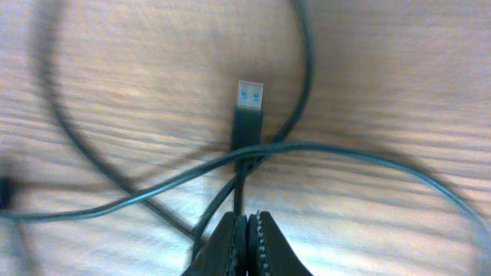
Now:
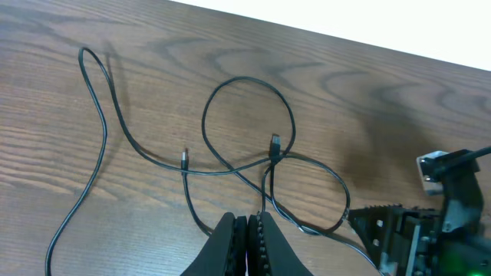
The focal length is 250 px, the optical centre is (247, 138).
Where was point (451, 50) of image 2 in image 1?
out of view
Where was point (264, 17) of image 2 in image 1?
out of view
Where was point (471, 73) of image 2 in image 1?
out of view
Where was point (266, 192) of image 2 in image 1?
hidden
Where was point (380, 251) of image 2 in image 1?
out of view
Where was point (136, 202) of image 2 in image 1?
out of view
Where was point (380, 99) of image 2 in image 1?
out of view
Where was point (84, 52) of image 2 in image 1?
out of view
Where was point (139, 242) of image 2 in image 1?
out of view
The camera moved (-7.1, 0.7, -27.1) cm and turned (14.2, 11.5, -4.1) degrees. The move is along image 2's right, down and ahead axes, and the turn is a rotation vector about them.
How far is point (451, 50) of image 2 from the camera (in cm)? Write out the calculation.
Same point in image 1: out of view, so can't triangulate
Estimated depth ~ 47.8 cm
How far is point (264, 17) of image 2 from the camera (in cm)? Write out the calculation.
Same point in image 1: out of view, so can't triangulate
Estimated depth ~ 46.0 cm
